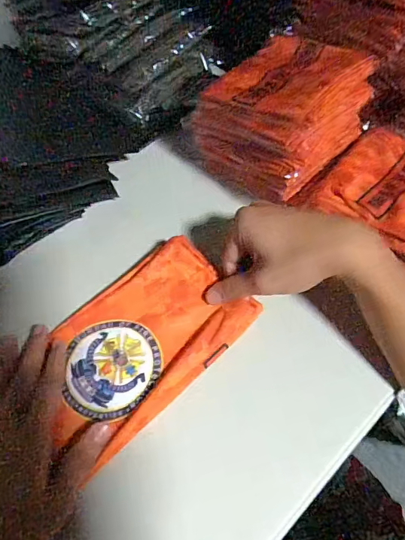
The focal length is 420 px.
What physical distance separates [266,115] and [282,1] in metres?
0.16

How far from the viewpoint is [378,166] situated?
411 millimetres

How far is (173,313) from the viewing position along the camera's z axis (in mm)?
384

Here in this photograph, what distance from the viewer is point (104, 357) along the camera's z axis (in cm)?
36.5

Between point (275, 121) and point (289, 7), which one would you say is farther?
point (289, 7)

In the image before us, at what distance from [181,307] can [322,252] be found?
0.14m

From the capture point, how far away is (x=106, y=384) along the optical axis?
0.35 m

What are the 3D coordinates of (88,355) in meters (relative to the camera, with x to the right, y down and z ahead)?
(-0.100, 0.075, 0.366)

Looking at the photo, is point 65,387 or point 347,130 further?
point 347,130

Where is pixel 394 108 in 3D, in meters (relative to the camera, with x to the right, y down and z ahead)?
(0.189, -0.159, 0.411)

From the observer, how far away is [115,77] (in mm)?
478

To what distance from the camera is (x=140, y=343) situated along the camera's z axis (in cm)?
36.9

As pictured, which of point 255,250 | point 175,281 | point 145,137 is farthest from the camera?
point 145,137

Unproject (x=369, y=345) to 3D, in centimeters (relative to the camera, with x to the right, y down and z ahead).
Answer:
(14.8, 6.7, 37.0)

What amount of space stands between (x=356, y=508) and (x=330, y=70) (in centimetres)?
45.5

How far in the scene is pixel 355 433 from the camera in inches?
13.87

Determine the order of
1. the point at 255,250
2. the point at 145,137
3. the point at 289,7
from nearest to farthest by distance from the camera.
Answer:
the point at 255,250 < the point at 289,7 < the point at 145,137

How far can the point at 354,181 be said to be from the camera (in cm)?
39.3

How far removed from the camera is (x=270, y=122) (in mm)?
366

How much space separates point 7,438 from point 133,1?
47.2cm

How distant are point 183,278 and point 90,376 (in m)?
0.12

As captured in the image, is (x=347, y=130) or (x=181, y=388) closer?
(x=181, y=388)

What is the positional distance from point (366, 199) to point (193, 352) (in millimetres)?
211
